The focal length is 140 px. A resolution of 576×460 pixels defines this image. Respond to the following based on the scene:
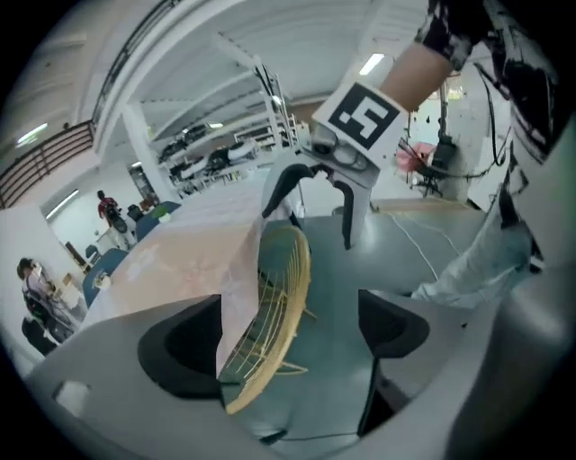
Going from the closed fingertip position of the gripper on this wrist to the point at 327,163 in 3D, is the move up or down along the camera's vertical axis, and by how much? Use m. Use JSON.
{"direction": "up", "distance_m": 0.129}

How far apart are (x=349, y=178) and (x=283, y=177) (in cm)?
8.2

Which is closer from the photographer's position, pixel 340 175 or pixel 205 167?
pixel 340 175

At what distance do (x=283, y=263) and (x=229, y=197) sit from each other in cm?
78.8

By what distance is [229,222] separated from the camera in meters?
0.392

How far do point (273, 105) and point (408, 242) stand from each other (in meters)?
1.704

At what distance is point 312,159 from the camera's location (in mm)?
151

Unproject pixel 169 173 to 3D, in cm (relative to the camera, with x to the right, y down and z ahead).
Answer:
(-196.9, -90.6, 172.0)

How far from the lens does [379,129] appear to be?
97mm

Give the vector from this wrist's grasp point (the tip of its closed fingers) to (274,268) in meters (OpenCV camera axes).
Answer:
(-0.137, 0.295, 1.059)

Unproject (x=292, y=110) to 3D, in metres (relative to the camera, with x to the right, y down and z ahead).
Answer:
(0.139, -4.962, 4.664)

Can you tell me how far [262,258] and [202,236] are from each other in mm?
962

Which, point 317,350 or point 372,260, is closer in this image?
point 317,350

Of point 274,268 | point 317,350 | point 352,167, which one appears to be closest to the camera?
point 352,167

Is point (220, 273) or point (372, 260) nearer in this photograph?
point (220, 273)

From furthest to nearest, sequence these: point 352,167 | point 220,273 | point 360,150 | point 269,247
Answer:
1. point 269,247
2. point 220,273
3. point 352,167
4. point 360,150

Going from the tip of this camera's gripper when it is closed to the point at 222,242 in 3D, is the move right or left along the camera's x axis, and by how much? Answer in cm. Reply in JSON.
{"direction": "left", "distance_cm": 17.4}

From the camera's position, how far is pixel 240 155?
1360 millimetres

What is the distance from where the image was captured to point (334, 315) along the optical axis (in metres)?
0.758

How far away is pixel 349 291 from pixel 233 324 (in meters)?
0.846

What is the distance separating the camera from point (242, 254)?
295mm

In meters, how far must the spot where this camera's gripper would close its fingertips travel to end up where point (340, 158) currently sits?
0.144

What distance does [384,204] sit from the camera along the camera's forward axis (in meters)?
1.632

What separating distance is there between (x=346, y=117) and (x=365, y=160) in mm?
51

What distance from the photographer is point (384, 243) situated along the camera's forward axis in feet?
3.484

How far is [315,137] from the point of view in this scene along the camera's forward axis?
122 mm

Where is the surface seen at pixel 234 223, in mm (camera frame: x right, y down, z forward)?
(-160, -16, 380)
